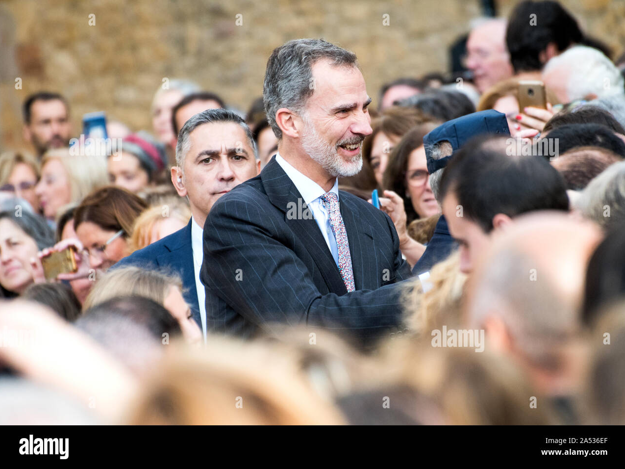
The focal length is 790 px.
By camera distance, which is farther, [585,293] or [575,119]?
[575,119]

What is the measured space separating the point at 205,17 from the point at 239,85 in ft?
3.45

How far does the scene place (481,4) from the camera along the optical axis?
914 centimetres

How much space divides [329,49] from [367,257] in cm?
77

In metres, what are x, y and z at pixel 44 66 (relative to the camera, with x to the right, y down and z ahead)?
(-3.90, -2.44, 11.50)

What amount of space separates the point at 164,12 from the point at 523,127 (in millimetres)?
8123

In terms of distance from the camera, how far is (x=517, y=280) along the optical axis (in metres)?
1.40

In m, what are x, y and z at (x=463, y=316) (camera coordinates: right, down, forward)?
(0.35, 0.19, 1.85)

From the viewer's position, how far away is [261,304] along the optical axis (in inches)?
97.3

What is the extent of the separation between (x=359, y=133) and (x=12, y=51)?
399 inches

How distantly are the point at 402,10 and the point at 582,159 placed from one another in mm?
7444

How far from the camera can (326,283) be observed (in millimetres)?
2635

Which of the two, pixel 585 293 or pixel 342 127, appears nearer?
pixel 585 293

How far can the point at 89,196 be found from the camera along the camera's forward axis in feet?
14.7

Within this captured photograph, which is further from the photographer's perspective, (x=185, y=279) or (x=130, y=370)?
(x=185, y=279)

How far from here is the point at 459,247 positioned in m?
2.44

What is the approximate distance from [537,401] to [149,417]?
2.03 feet

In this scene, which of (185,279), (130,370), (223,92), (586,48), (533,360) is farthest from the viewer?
(223,92)

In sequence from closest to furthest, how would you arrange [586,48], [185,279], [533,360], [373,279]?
1. [533,360]
2. [373,279]
3. [185,279]
4. [586,48]

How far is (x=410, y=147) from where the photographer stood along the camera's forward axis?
406 centimetres

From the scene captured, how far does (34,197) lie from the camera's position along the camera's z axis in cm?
617

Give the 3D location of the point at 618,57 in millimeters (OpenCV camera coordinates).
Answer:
(2090, -1209, 5389)

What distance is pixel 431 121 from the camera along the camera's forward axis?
14.5 feet
